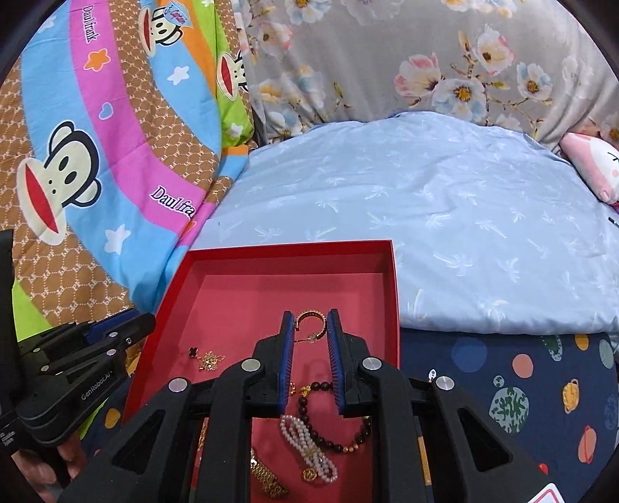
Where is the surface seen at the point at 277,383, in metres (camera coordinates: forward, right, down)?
(0.072, -0.011, 0.041)

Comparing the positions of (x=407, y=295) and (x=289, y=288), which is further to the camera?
(x=289, y=288)

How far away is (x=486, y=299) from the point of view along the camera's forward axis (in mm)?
198

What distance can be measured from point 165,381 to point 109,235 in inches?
11.26

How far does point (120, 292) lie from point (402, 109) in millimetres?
1000

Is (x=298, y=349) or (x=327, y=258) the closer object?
(x=298, y=349)

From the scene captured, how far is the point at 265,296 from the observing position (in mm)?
262

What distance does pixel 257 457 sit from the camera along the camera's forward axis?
0.497ft

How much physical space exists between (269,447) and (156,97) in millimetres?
722

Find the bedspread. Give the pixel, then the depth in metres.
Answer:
(503, 367), 0.166 metres

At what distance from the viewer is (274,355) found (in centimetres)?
8.6

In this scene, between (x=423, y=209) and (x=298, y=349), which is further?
(x=423, y=209)

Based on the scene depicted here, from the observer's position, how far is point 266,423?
6.86 inches

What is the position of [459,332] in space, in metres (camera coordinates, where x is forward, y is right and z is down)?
(0.213, 0.158, 0.077)

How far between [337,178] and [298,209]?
138 millimetres

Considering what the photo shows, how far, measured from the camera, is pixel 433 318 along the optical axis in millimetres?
207

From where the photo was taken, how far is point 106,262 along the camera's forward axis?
0.297 metres

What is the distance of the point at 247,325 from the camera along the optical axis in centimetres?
24.4
